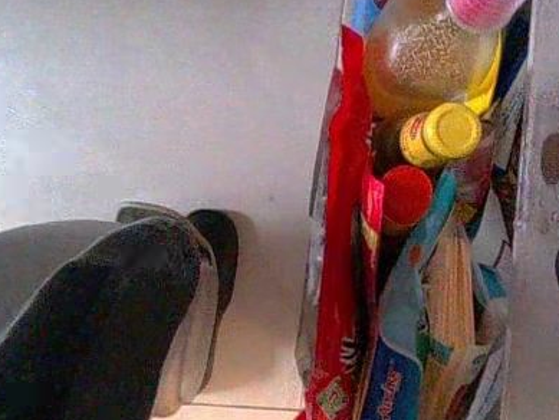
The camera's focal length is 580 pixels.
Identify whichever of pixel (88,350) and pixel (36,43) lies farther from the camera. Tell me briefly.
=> Checking pixel (88,350) against pixel (36,43), the farther from the camera turns out to be pixel (36,43).
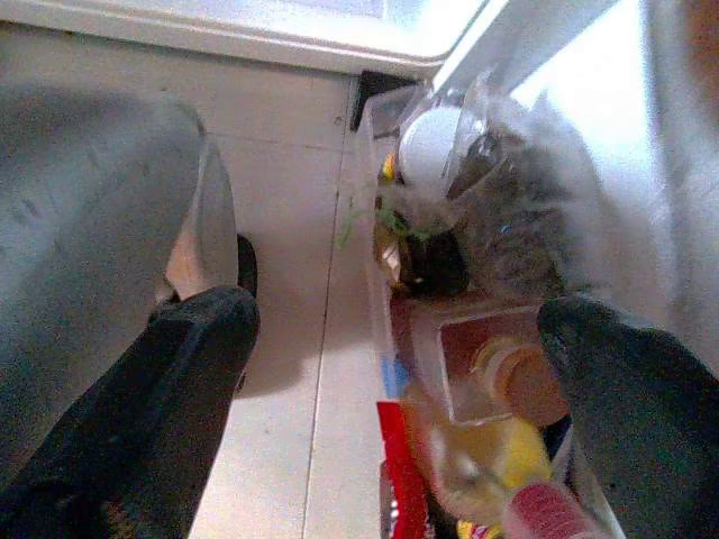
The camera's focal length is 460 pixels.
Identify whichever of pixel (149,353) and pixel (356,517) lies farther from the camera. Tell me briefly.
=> Checking pixel (149,353) against pixel (356,517), the farther from the camera turns out to be pixel (356,517).
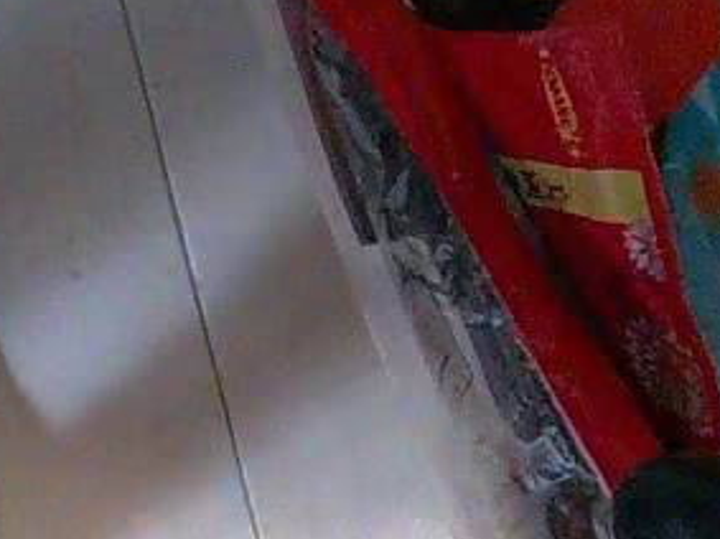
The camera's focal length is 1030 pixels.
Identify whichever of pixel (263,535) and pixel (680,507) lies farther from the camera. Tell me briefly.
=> Checking pixel (263,535) against pixel (680,507), the farther from the camera turns out to be pixel (263,535).
